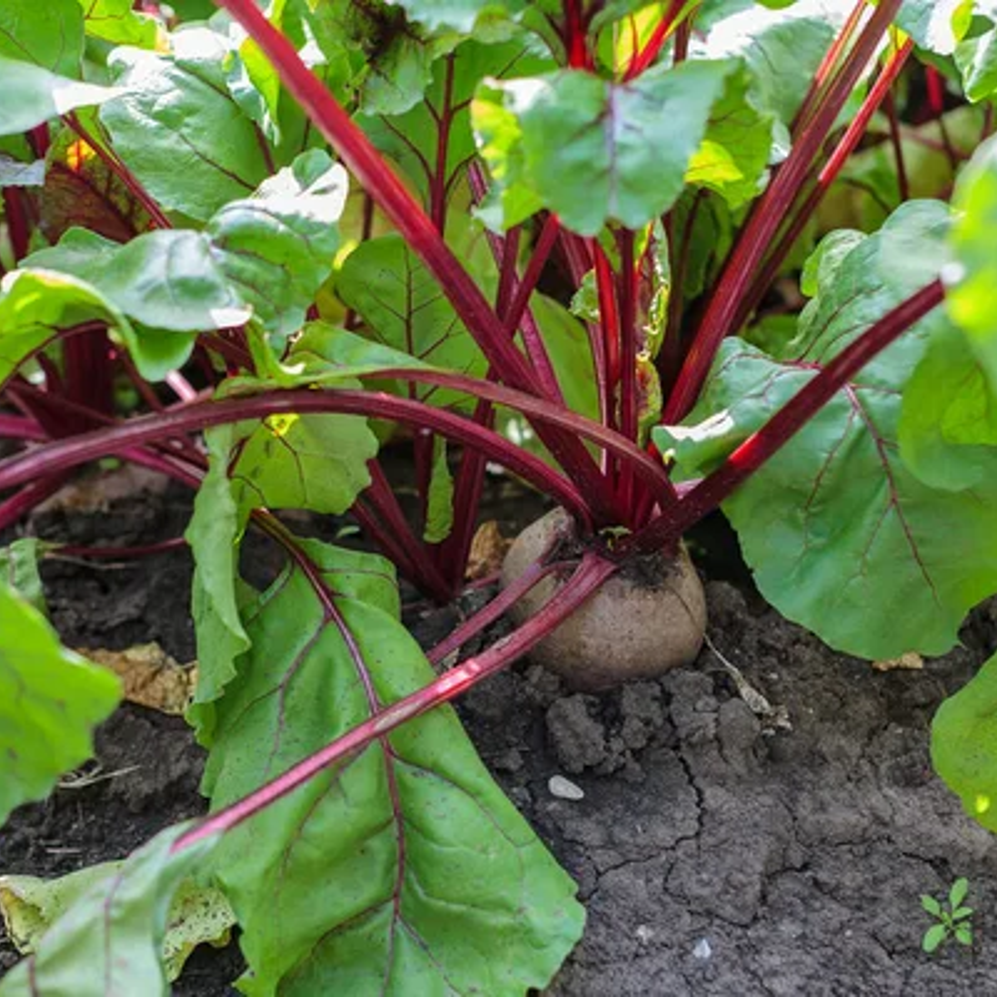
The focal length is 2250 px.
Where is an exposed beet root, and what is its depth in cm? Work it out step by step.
Pixel: (614, 614)
Edge pixels: (504, 574), (699, 644)
Apparent span = √((699 - 504)² + (644 - 574)²) = 207 px
Physical span ≈ 7.3 cm
Distance = focal length · physical span / apparent span = 2250 · 7.3 / 207 = 79.3 cm
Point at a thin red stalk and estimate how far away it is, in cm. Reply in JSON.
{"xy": [262, 410], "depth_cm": 69.6}
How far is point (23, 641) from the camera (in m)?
0.617
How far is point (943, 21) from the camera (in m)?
0.748
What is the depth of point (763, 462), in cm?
72.9
